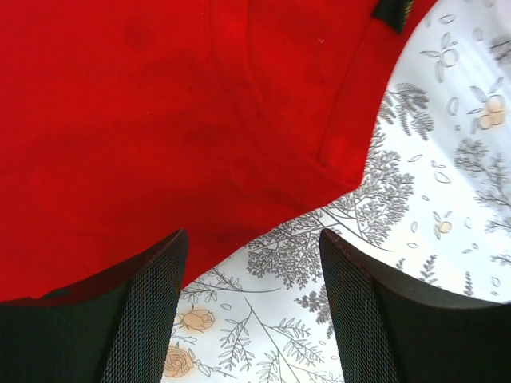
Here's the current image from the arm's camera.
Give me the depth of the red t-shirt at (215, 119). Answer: 154 mm
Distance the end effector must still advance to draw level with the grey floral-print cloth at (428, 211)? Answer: 28 mm
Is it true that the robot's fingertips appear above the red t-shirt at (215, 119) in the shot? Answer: no
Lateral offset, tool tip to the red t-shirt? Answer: left 18 mm
